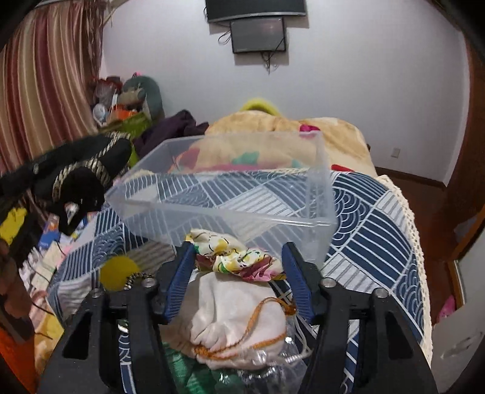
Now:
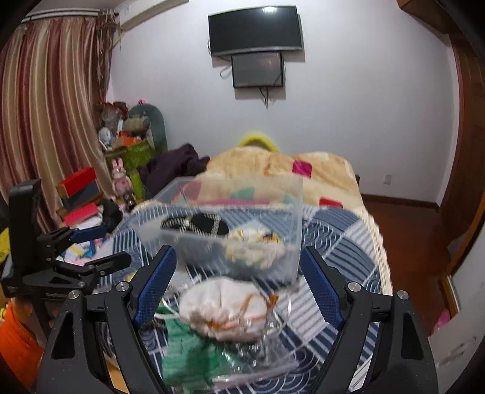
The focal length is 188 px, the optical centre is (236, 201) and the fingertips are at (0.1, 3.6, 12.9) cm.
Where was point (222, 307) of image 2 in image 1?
[218, 321]
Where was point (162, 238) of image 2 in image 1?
[148, 212]
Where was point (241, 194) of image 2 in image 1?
[244, 159]
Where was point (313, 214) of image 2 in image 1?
[333, 180]
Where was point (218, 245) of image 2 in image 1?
[217, 219]
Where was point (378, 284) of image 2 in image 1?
[415, 270]
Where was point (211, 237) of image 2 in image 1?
[208, 209]
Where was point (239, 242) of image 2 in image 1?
[244, 213]
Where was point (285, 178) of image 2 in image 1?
[293, 141]
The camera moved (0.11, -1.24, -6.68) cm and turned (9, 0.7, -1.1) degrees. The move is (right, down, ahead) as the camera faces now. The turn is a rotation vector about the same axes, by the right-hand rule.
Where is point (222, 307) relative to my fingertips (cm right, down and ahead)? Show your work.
In image 1: (218, 321)
Lens distortion: significant, but it mostly cancels in the depth
Without the rotation = (218, 321) rotated by (-9, -0.7, 1.1) degrees = (210, 367)
Disparity in y = 367 − 307 = 60 px
Pixels from centre = 367 − 201 = 166 px
Depth = (focal length × move down − pixels from centre × move ahead) ÷ disparity = (188 × (-1.24) − 166 × (-6.68)) ÷ 60 = (-233.12 − (-1108.88)) ÷ 60 = 875.76 ÷ 60 = 14.6 cm
Right of the camera ≈ -1.2 cm
Down from the camera ≈ 9.3 cm
From the fingertips = (right, down, depth) − fingertips = (-1.2, 9.3, 14.6) − (0.1, 3.6, 12.9) = (-1.3, 5.7, 1.7) cm
Would the fingertips close on that exact spot? no
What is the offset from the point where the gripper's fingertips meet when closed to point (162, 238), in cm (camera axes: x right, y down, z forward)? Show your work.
In image 1: (148, 212)
Lens distortion: too large to triangulate
Depth by eye ≈ 24.1 cm
Right of the camera ≈ -10.2 cm
Down from the camera ≈ 5.1 cm
From the fingertips = (right, down, depth) − fingertips = (-10.2, 5.1, 24.1) − (0.1, 3.6, 12.9) = (-10.3, 1.5, 11.2) cm
Would the fingertips close on that exact spot? no
